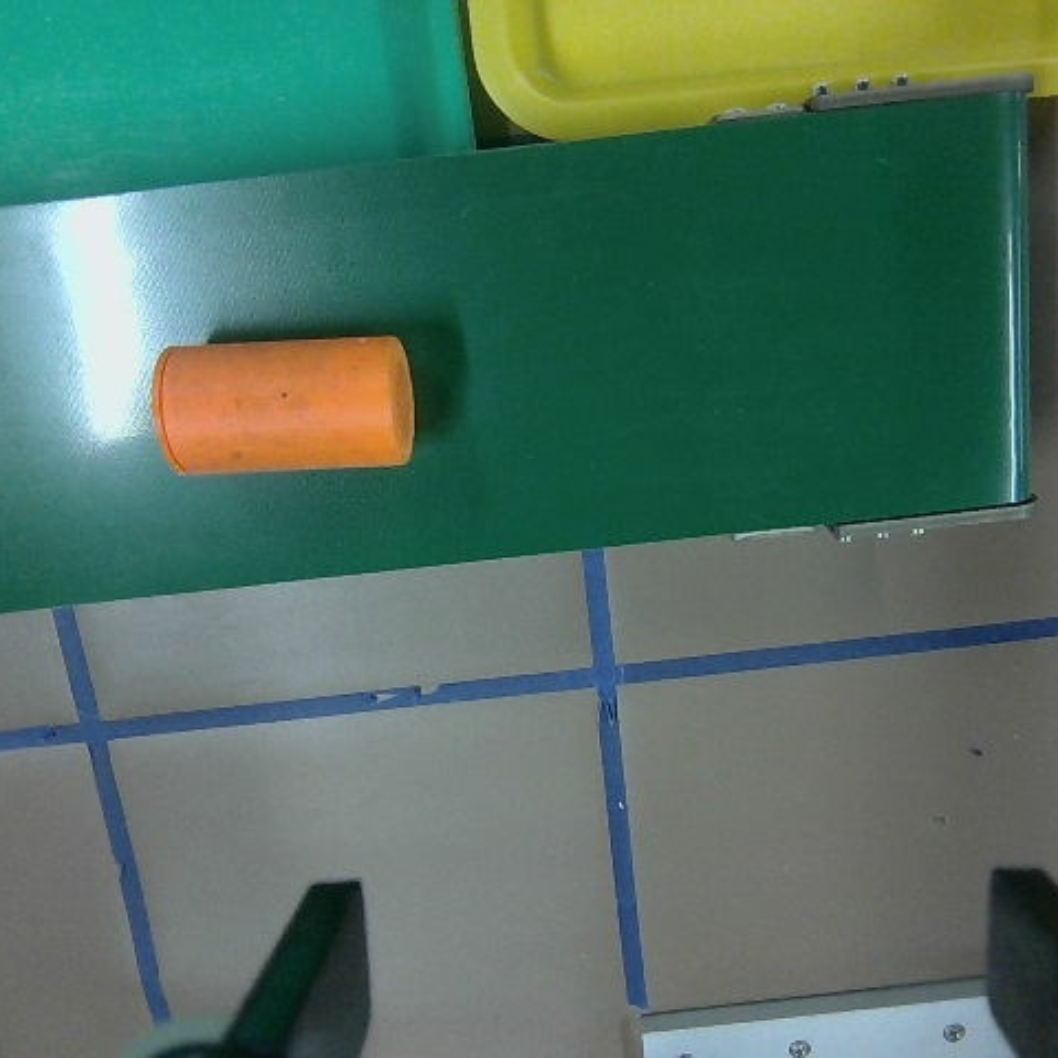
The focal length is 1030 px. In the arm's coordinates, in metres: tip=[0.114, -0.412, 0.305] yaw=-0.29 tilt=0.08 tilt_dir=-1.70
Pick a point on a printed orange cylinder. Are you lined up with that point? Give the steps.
Printed orange cylinder: pixel (322, 402)
Where the gripper would land: (613, 528)
Gap right in the image: about -0.099 m
Gap up in the image: about 0.066 m
Image right, in the arm's axes = (cos(yaw), sin(yaw)) = (cos(-0.29), sin(-0.29)) = (0.958, -0.286)
Image up, in the arm's axes = (-sin(yaw), cos(yaw)) = (0.286, 0.958)
Move = gap right * image right + gap up * image up = -0.099 * (0.958, -0.286) + 0.066 * (0.286, 0.958) = (-0.076, 0.092) m
Goal = tip + move = (0.114, -0.412) + (-0.076, 0.092) = (0.038, -0.320) m
Length of the move = sqrt((-0.076)^2 + 0.092^2) = 0.119 m
Lined up (within 0.02 m)? 0.119 >= 0.02, so no
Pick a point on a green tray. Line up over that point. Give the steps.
Green tray: pixel (20, 100)
Where the gripper would land: (613, 528)
Gap right in the image: about -0.239 m
Gap up in the image: about 0.188 m
Image right, in the arm's axes = (cos(yaw), sin(yaw)) = (cos(-0.29), sin(-0.29)) = (0.958, -0.286)
Image up, in the arm's axes = (-sin(yaw), cos(yaw)) = (0.286, 0.958)
Move = gap right * image right + gap up * image up = -0.239 * (0.958, -0.286) + 0.188 * (0.286, 0.958) = (-0.175, 0.248) m
Goal = tip + move = (0.114, -0.412) + (-0.175, 0.248) = (-0.061, -0.164) m
Length of the move = sqrt((-0.175)^2 + 0.248^2) = 0.304 m
Lined up before moving (within 0.02 m)? 0.304 >= 0.02, so no
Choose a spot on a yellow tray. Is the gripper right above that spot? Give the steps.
Yellow tray: pixel (574, 67)
Where the gripper would land: (613, 528)
Gap right in the image: about -0.012 m
Gap up in the image: about 0.194 m
Image right, in the arm's axes = (cos(yaw), sin(yaw)) = (cos(-0.29), sin(-0.29)) = (0.958, -0.286)
Image up, in the arm's axes = (-sin(yaw), cos(yaw)) = (0.286, 0.958)
Move = gap right * image right + gap up * image up = -0.012 * (0.958, -0.286) + 0.194 * (0.286, 0.958) = (0.044, 0.189) m
Goal = tip + move = (0.114, -0.412) + (0.044, 0.189) = (0.158, -0.223) m
Length of the move = sqrt(0.044^2 + 0.189^2) = 0.194 m
Lined up (within 0.02 m)? 0.194 >= 0.02, so no
